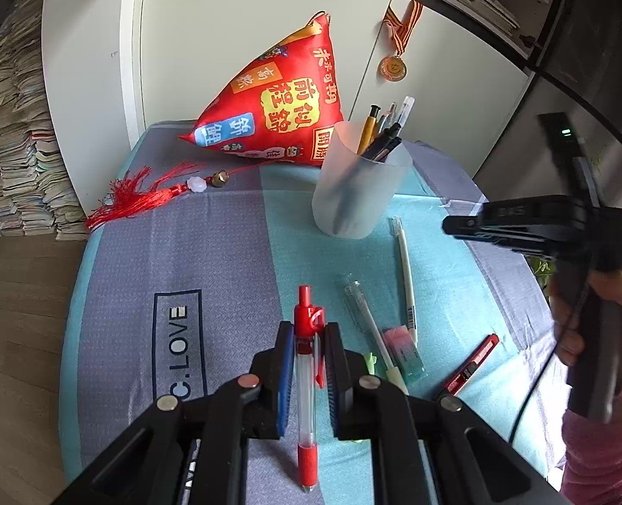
Say the depth of pixel column 96, row 213. Tell me briefly. Answer: About 20.7 cm from the camera.
For the log: distance between pixel column 405, row 185 and pixel column 140, row 153? Tell me briefly. Answer: Close to 36.7 cm.
Distance of pixel column 124, row 247 from the lens? Tell me briefly. Answer: Estimated at 19.6 cm.
Please tell me the depth of pixel column 140, row 153 as seen from the camera. Tell me briefly. Answer: Roughly 28.1 cm from the viewpoint.
whether pixel column 220, row 172 is farther from the viewer than pixel column 470, row 141 Answer: no
What's the spatial distance between pixel column 114, row 325 and pixel column 220, row 172? Answer in a sentence. Answer: They're about 18.4 cm apart.
At what distance from the camera does pixel column 405, row 185 appear? Answer in a sentence. Answer: The depth is 35.2 cm.
How distant is pixel column 96, row 213 from pixel column 124, row 247? Answer in a sentence. Answer: The distance is about 6.7 cm.
